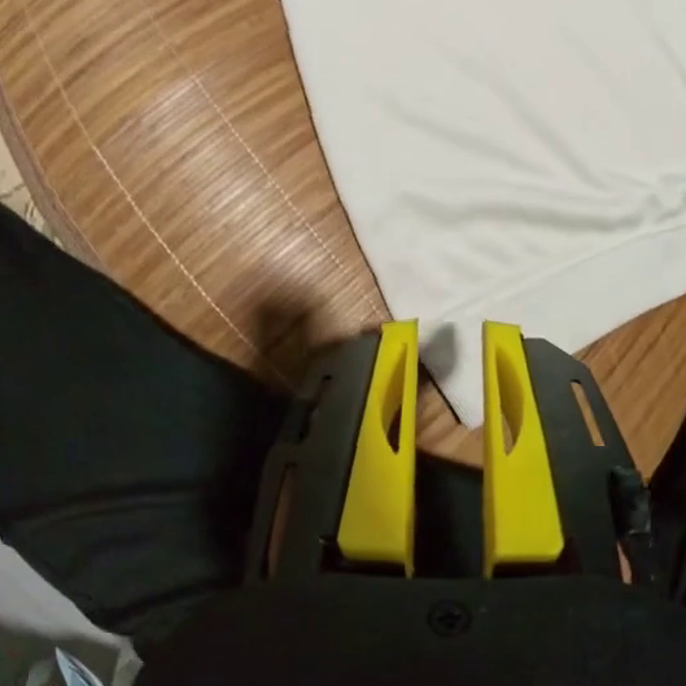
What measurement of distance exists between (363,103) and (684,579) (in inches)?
19.16

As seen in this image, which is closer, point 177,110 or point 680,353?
point 177,110

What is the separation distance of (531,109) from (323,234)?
18.2cm

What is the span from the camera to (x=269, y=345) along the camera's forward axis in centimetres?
22.7

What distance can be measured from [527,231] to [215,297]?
0.685ft

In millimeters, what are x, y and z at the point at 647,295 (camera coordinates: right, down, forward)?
(259, -42, 239)

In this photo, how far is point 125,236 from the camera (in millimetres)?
203

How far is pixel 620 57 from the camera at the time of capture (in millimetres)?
216

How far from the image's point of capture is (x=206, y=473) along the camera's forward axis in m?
0.219

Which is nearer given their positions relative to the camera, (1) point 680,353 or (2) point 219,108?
(2) point 219,108

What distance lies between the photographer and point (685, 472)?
28.5cm

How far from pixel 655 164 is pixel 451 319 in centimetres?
26.4

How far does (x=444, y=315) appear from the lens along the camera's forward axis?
23.1 centimetres

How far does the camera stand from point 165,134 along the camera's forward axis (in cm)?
19.4

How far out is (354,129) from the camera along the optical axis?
0.204 m

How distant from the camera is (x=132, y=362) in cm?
20.7

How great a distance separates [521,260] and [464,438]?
5.47 inches

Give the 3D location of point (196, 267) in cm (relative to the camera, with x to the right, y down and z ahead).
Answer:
(-8.9, -4.3, 21.3)

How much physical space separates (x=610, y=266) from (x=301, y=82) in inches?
10.45

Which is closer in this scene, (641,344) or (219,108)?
(219,108)

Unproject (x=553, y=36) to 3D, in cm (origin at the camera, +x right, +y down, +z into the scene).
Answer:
(15.6, -26.2, 20.6)
